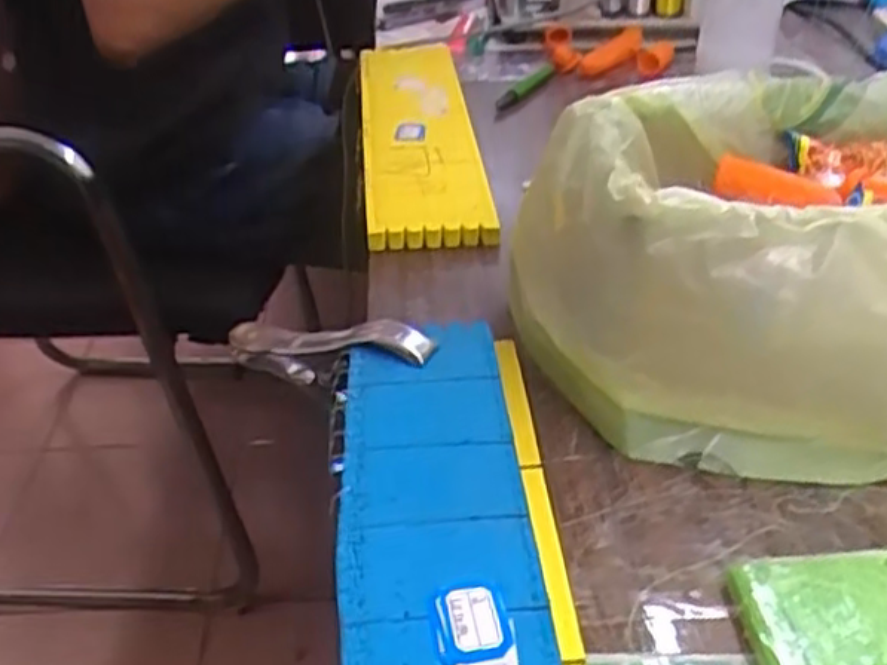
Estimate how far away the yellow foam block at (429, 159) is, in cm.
73.1
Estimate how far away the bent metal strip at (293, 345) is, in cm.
47.3
